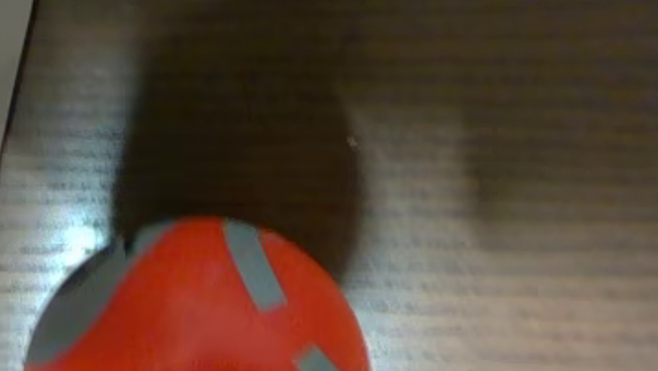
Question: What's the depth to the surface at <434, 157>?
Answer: 124mm.

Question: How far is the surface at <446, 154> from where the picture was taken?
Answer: 124mm.

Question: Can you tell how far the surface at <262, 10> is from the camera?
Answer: 114mm.

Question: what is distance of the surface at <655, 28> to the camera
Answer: 120mm.

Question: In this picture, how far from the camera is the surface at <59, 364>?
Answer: 80mm.

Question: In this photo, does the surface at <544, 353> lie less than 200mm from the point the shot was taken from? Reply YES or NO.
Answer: YES.

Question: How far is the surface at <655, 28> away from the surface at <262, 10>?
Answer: 72mm.

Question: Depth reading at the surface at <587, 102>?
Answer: 123mm.

